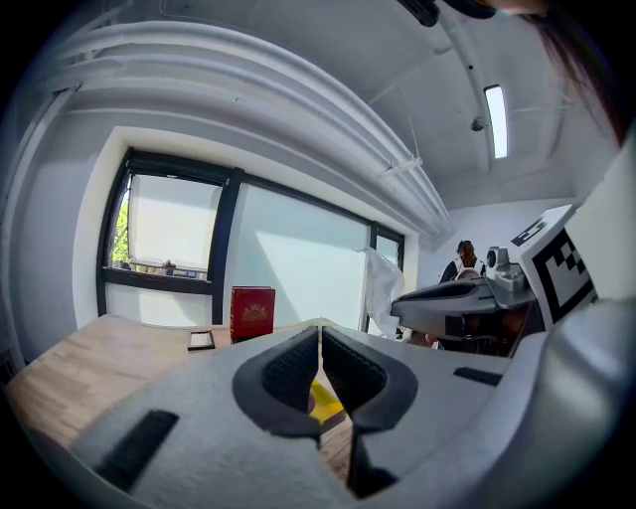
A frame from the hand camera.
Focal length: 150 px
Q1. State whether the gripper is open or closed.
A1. The gripper looks closed, with its fingertips together.

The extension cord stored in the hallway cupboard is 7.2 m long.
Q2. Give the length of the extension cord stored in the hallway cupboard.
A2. 7.2 m

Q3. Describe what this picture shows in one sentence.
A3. A fisheye view from a gripper shows a wooden table with a dark red box-like object on it, in a white room with dark-framed windows and pipes along the ceiling.

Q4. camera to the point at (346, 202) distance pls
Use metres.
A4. 1.43

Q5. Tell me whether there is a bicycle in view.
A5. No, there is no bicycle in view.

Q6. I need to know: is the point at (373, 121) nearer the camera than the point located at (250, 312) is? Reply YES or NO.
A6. NO

